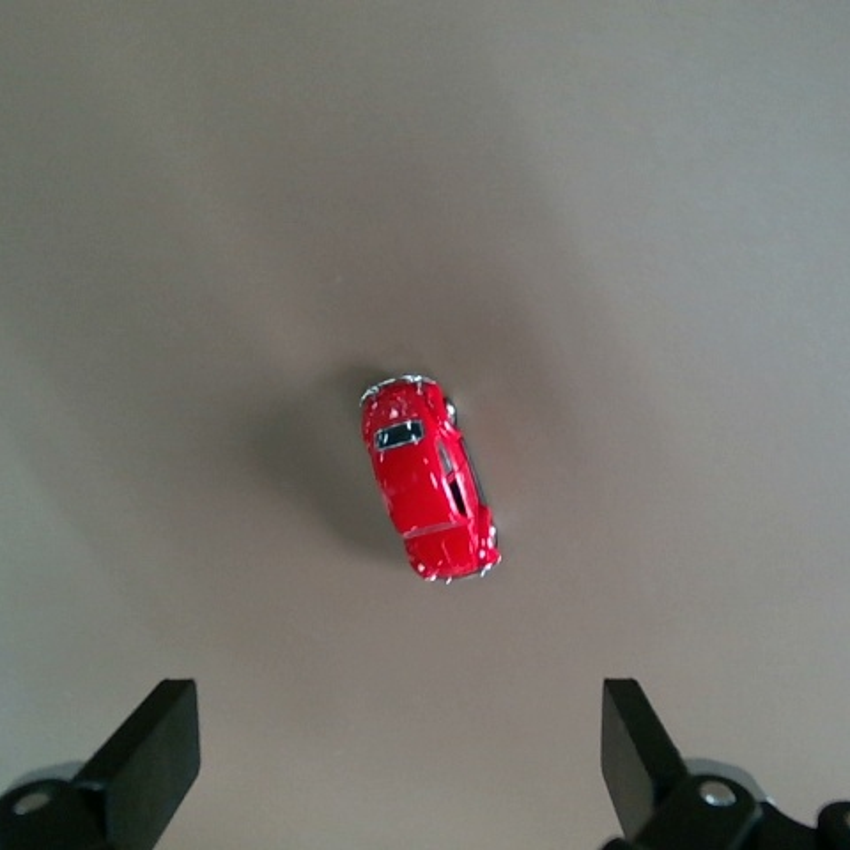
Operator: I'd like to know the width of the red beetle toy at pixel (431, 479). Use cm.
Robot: Somewhere near 4.6 cm.
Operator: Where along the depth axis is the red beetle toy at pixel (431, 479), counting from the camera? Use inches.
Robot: The camera is 12.5 in from the red beetle toy at pixel (431, 479).
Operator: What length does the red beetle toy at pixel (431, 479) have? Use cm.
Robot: Looks like 10.5 cm.
